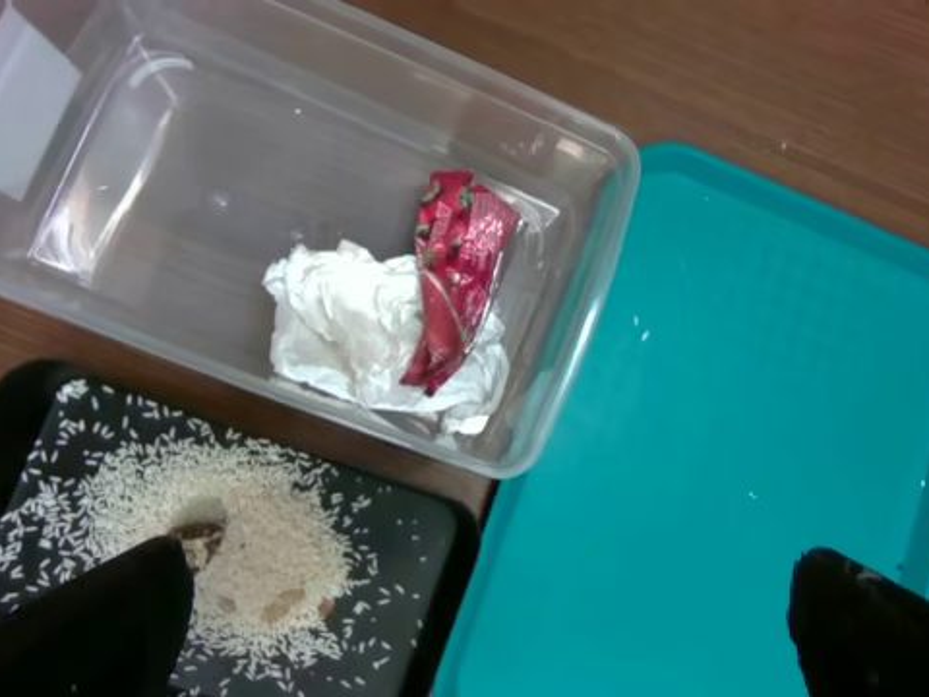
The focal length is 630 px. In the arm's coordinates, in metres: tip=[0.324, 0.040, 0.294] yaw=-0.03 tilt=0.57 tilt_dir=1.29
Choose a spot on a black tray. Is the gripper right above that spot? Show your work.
Black tray: at (420, 525)
Going straight down, the gripper lands at: (413, 448)
Gap right in the image ≈ 0.005 m
Gap up in the image ≈ -0.047 m
Image right, in the arm's axes = (cos(yaw), sin(yaw)) = (cos(-0.03), sin(-0.03)) = (1.000, -0.030)
Image up, in the arm's axes = (-sin(yaw), cos(yaw)) = (0.030, 1.000)
Move = gap right × image right + gap up × image up = 0.005 × (1.000, -0.030) + (-0.047) × (0.030, 1.000) = (0.004, -0.047) m
New position = tip + move = (0.324, 0.040) + (0.004, -0.047) = (0.328, -0.007) m
Length of the move = √(0.004² + (-0.047)²) = 0.047 m
Lined up (within 0.02 m)? 0.047 ≥ 0.02, so no
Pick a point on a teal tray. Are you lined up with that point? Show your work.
Teal tray: at (773, 415)
Going straight down, the gripper lands at: (413, 448)
Gap right in the image ≈ 0.240 m
Gap up in the image ≈ 0.023 m
Image right, in the arm's axes = (cos(yaw), sin(yaw)) = (cos(-0.03), sin(-0.03)) = (1.000, -0.030)
Image up, in the arm's axes = (-sin(yaw), cos(yaw)) = (0.030, 1.000)
Move = gap right × image right + gap up × image up = 0.240 × (1.000, -0.030) + 0.023 × (0.030, 1.000) = (0.241, 0.016) m
New position = tip + move = (0.324, 0.040) + (0.241, 0.016) = (0.565, 0.056) m
Length of the move = √(0.241² + 0.016²) = 0.242 m
Lined up (within 0.02 m)? 0.242 ≥ 0.02, so no
